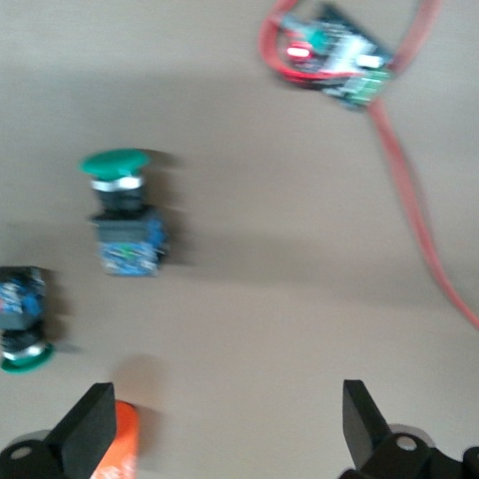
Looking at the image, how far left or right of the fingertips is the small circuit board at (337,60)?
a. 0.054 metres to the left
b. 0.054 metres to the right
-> b.
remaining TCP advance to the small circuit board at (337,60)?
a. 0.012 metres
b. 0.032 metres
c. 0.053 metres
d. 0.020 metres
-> c.
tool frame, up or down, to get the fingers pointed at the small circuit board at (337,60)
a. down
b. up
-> b.
